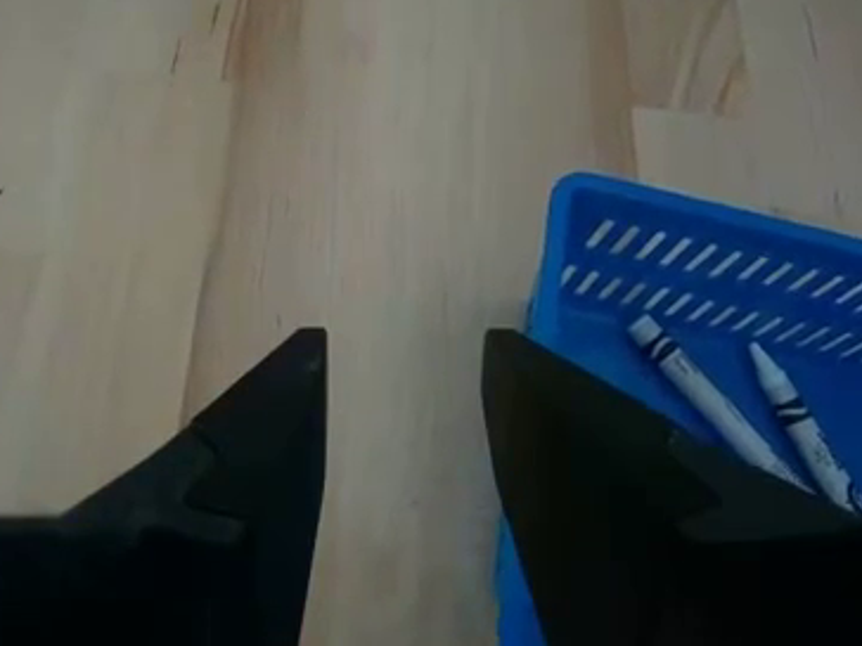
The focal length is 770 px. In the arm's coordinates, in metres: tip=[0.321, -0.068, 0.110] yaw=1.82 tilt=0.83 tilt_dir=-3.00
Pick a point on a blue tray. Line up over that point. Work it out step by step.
Blue tray: pixel (818, 278)
Going straight down, the gripper lands at: (339, 492)
Gap right in the picture ≈ 0.123 m
Gap up in the picture ≈ 0.050 m
Picture right, in the arm's axes = (cos(yaw), sin(yaw)) = (cos(1.82), sin(1.82)) = (-0.247, 0.969)
Picture up, in the arm's axes = (-sin(yaw), cos(yaw)) = (-0.969, -0.247)
Move = gap right * picture right + gap up * picture up = 0.123 * (-0.247, 0.969) + 0.050 * (-0.969, -0.247) = (-0.079, 0.107) m
Goal = tip + move = (0.321, -0.068) + (-0.079, 0.107) = (0.242, 0.039) m
Distance to move = sqrt((-0.079)^2 + 0.107^2) = 0.133 m
Lined up to begin with (within 0.02 m)? 0.133 >= 0.02, so no
